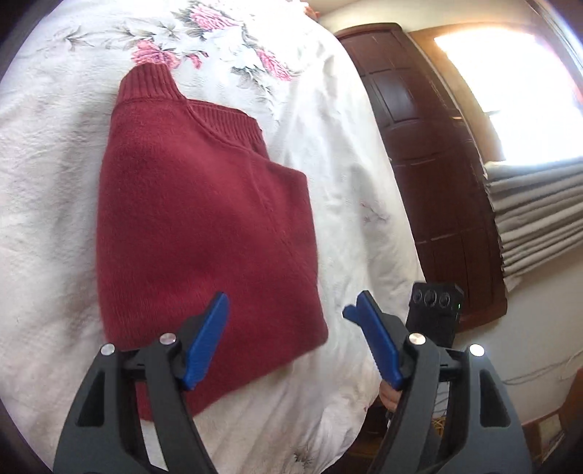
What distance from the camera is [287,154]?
36.5cm

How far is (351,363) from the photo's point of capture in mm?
402

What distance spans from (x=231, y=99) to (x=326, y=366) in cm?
46.3

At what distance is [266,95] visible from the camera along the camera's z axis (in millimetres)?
359

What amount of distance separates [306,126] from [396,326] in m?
0.470

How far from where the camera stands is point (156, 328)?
0.109 metres

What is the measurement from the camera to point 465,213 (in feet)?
2.480

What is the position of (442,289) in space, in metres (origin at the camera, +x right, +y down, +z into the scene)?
(0.204, 0.068, 0.252)

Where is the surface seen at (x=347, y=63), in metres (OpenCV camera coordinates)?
(0.224, -0.726, 0.695)

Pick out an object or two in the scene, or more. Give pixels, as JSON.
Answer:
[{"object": "red sweater", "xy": [204, 218]}, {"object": "white flowered bedspread", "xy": [47, 182]}]

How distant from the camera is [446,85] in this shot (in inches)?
30.33

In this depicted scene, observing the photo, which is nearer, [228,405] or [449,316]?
[228,405]

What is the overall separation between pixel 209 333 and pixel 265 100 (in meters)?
0.398

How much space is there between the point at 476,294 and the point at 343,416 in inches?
32.35

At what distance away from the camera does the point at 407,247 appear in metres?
0.624

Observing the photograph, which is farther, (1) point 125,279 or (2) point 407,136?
(2) point 407,136

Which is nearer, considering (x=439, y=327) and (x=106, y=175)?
(x=106, y=175)

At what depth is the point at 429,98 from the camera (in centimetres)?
79.3
